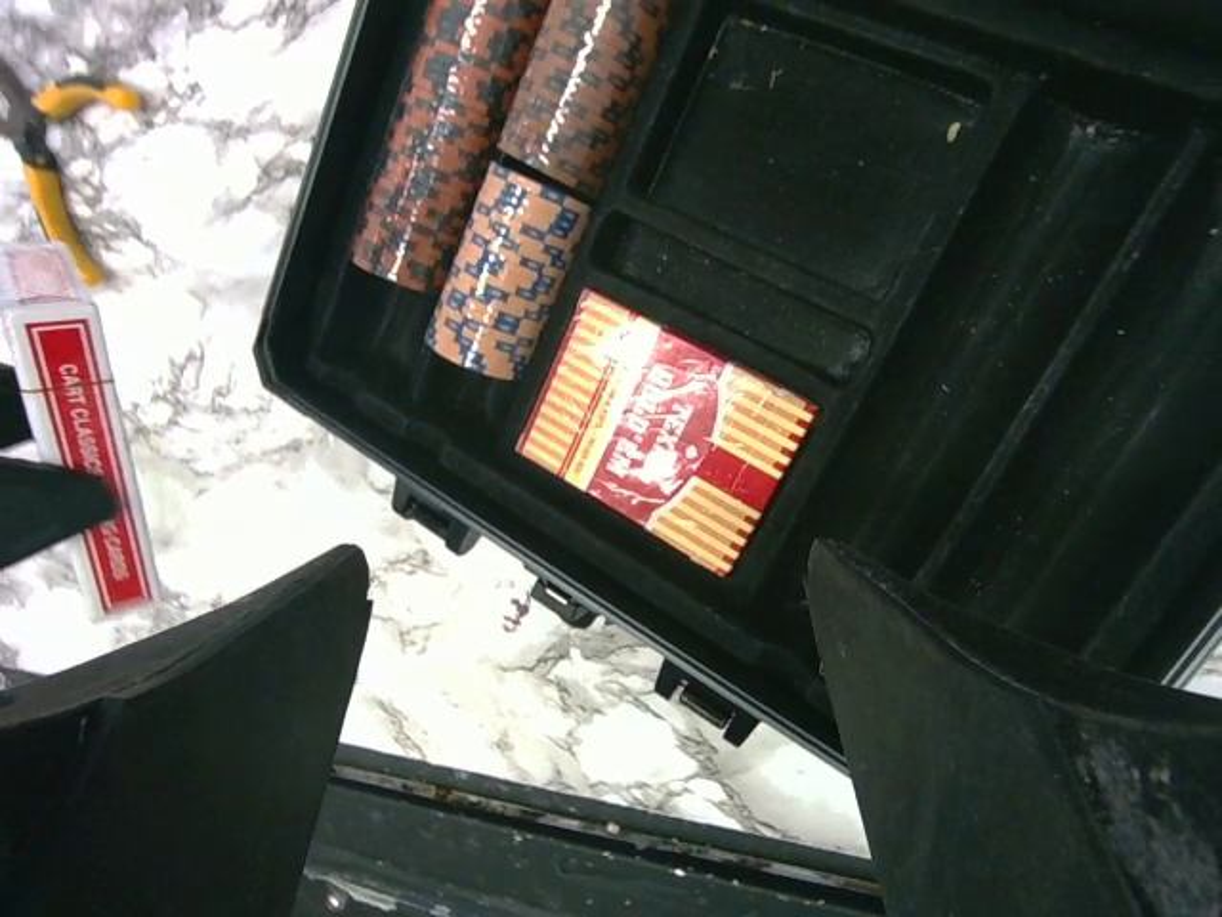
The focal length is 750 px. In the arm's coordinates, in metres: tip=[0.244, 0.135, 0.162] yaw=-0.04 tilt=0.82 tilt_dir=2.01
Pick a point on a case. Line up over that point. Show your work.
Case: at (936, 214)
Where the gripper would land: (748, 474)
Error right in the image ~ 0.053 m
Error up in the image ~ 0.079 m
Image right, in the arm's axes = (cos(yaw), sin(yaw)) = (cos(-0.04), sin(-0.04)) = (0.999, -0.040)
Image up, in the arm's axes = (-sin(yaw), cos(yaw)) = (0.040, 0.999)
Move = error right * image right + error up * image up = 0.053 * (0.999, -0.040) + 0.079 * (0.040, 0.999) = (0.056, 0.077) m
Target = tip + move = (0.244, 0.135) + (0.056, 0.077) = (0.300, 0.212) m
Length of the move = sqrt(0.056**2 + 0.077**2) = 0.095 m
Already lined up (within 0.02 m)? 0.095 >= 0.02, so no
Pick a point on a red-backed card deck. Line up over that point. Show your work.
Red-backed card deck: at (673, 434)
Where the gripper would land: (748, 474)
Error right in the image ~ -0.026 m
Error up in the image ~ 0.012 m
Image right, in the arm's axes = (cos(yaw), sin(yaw)) = (cos(-0.04), sin(-0.04)) = (0.999, -0.040)
Image up, in the arm's axes = (-sin(yaw), cos(yaw)) = (0.040, 0.999)
Move = error right * image right + error up * image up = -0.026 * (0.999, -0.040) + 0.012 * (0.040, 0.999) = (-0.025, 0.013) m
Target = tip + move = (0.244, 0.135) + (-0.025, 0.013) = (0.219, 0.148) m
Length of the move = sqrt((-0.025)**2 + 0.013**2) = 0.028 m
Already lined up (within 0.02 m)? 0.028 >= 0.02, so no
